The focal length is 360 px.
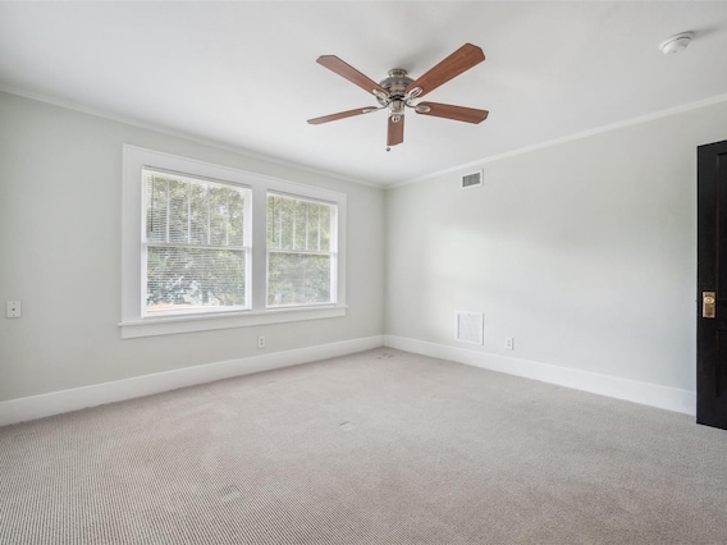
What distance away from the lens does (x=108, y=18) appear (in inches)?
80.0

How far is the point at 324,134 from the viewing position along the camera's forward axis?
11.9ft

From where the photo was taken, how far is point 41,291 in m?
2.95

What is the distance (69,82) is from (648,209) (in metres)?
4.86

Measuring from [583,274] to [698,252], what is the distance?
3.07 ft

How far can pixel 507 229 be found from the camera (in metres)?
4.20

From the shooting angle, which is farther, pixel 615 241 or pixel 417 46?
pixel 615 241

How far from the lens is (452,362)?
183 inches

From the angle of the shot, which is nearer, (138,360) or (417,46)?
(417,46)

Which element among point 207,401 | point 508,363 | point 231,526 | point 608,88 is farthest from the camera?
point 508,363

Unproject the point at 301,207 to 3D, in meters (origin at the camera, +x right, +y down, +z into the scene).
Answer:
(-0.82, -0.86, 4.78)

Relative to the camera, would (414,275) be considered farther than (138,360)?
Yes

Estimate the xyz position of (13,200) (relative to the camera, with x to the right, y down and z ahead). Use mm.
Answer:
(-2712, -562, 2831)

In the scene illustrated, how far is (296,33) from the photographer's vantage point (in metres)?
2.14

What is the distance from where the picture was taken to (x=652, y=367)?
3146 millimetres

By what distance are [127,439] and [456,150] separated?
4030mm

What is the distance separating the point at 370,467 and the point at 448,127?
2950 mm

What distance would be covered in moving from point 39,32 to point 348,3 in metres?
1.88

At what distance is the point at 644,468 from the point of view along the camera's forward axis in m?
2.13

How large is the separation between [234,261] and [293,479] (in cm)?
266

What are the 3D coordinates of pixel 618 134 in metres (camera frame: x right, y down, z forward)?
(2.41, -1.30, 3.34)

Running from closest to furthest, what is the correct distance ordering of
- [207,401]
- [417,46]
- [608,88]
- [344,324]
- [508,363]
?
1. [417,46]
2. [608,88]
3. [207,401]
4. [508,363]
5. [344,324]

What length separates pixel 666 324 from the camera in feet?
10.1
